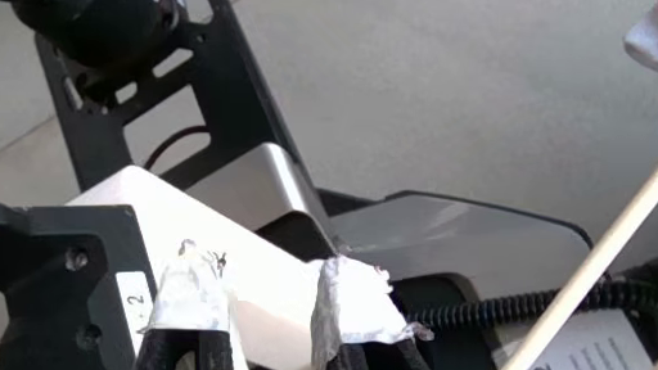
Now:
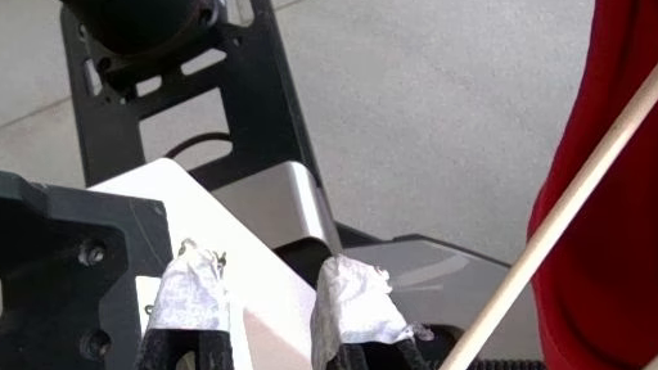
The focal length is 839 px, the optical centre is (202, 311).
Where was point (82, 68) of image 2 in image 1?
[63, 86]
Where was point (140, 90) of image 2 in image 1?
[119, 98]
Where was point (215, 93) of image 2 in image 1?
[187, 89]
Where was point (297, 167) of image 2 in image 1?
[273, 148]
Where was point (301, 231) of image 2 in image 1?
[284, 208]
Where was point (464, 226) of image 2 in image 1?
[457, 175]
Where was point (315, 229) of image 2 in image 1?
[297, 203]
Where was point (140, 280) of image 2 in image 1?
[120, 276]
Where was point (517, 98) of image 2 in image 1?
[491, 41]
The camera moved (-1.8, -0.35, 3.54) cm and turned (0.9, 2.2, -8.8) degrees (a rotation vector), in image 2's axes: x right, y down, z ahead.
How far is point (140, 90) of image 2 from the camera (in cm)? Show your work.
Match in image 1: (119, 98)
Lens distortion: small
With the camera's turn undone = (119, 98) rotated by (-0.9, -2.2, 8.8) degrees = (119, 99)
Disparity in x = 119 - 140 = -21 px
Pixels from centre = 119 - 202 = -83 px
Depth = (focal length × move right - pixels from centre × move ahead) / disparity = (839 × (-1.8) - (-83) × 3.54) / (-21) = (-1510.2 - (-293.82)) / (-21) = -1216.38 / (-21) = 57.9 cm
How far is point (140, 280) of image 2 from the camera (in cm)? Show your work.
Match in image 1: (120, 276)
Lens distortion: small
With the camera's turn undone = (120, 276) rotated by (-0.9, -2.2, 8.8) degrees = (93, 274)
Disparity in x = 93 - 140 = -47 px
Pixels from centre = 93 - 202 = -109 px
Depth = (focal length × move right - pixels from centre × move ahead) / disparity = (839 × (-1.8) - (-109) × 3.54) / (-47) = (-1510.2 - (-385.86)) / (-47) = -1124.34 / (-47) = 23.9 cm
